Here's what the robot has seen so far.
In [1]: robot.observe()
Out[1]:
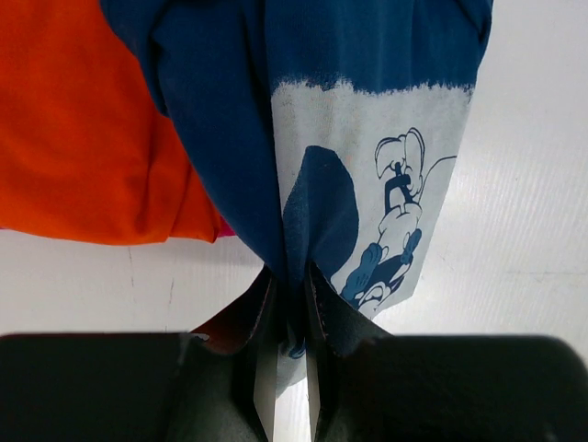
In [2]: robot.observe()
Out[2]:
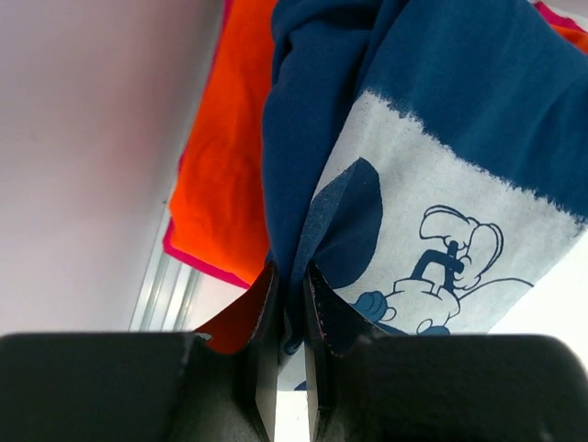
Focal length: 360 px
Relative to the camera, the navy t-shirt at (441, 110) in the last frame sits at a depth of 14 centimetres.
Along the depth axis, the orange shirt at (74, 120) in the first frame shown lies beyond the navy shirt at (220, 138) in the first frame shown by 7 centimetres.
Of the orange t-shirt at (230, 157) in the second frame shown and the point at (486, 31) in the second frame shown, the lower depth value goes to the point at (486, 31) in the second frame shown.
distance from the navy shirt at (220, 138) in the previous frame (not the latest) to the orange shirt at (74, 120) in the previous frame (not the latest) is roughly 12 centimetres
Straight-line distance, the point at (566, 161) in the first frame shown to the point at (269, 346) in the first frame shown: 29 centimetres.
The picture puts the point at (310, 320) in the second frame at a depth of 9 centimetres.
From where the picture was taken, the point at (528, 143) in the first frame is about 25 centimetres away.
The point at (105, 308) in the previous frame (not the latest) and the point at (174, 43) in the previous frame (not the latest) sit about 22 centimetres from each other.
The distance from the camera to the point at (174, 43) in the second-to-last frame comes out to 13 centimetres.
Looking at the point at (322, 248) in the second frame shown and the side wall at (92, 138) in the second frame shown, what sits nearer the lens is the point at (322, 248) in the second frame shown.
